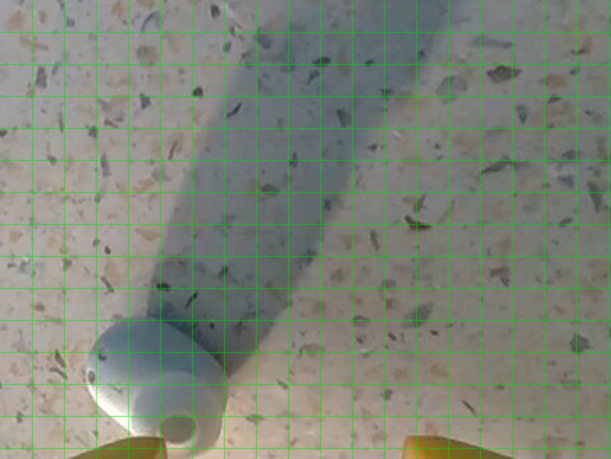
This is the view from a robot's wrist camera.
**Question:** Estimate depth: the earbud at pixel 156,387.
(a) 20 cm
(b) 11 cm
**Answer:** (b)

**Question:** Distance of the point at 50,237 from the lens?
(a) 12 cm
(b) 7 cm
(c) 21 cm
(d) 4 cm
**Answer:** (a)

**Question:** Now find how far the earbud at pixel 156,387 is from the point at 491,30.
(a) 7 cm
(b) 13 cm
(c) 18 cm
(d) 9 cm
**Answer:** (a)

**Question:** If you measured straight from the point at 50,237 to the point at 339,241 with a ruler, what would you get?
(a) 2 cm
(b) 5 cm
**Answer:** (b)

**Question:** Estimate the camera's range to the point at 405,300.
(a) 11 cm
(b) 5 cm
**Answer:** (a)

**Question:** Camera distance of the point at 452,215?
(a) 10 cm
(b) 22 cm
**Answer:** (a)

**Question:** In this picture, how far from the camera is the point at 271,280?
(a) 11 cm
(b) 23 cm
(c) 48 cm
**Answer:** (a)

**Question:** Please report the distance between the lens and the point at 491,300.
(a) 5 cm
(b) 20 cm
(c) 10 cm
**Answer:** (c)

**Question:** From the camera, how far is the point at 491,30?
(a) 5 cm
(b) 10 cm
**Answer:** (b)

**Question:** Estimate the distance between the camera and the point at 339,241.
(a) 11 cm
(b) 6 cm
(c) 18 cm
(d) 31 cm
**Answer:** (a)

